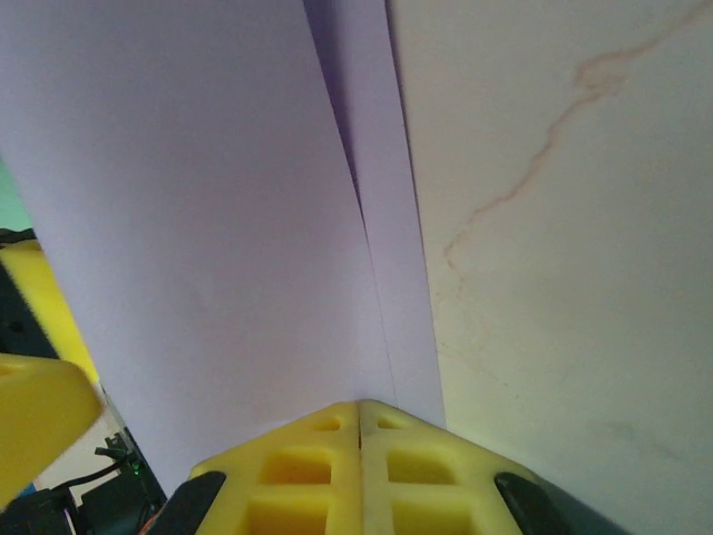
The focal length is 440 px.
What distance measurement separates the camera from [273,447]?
0.235ft

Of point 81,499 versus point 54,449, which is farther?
point 81,499

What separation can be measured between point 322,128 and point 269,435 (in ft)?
0.17

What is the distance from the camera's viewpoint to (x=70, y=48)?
0.06 meters

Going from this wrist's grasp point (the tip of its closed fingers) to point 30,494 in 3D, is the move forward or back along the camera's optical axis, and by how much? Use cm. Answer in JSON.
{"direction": "forward", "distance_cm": 30.4}

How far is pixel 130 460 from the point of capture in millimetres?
452

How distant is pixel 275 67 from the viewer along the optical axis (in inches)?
2.56

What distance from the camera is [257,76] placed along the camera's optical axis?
6.5 cm

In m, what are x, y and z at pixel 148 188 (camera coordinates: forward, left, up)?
(0.069, 0.033, 0.013)

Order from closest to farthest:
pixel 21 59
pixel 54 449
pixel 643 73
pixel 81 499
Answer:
1. pixel 643 73
2. pixel 21 59
3. pixel 54 449
4. pixel 81 499

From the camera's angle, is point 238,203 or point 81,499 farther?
point 81,499

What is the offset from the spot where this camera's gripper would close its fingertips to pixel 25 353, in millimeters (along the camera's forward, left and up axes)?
(62, 120, 3)

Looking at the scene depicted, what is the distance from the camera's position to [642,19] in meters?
0.04

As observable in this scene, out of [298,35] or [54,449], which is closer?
[298,35]

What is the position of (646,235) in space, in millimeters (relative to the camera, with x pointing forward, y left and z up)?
(42, -29, 3)

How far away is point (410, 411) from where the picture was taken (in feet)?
0.27

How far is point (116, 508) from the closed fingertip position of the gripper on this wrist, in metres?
0.43

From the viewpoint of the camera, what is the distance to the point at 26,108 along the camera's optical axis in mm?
63

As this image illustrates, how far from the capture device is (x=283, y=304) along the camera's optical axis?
0.08 m

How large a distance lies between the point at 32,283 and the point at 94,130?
11.0cm

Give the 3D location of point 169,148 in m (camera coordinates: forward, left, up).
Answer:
(0.068, 0.029, 0.018)

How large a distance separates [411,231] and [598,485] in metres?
0.04

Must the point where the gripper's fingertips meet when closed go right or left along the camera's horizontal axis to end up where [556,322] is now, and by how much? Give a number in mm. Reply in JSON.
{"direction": "right", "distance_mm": 23}

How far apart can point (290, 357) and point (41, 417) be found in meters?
0.05

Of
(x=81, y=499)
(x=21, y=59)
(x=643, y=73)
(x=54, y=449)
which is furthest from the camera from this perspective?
(x=81, y=499)

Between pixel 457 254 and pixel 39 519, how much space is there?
484mm

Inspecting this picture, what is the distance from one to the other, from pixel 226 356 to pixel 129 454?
475 mm
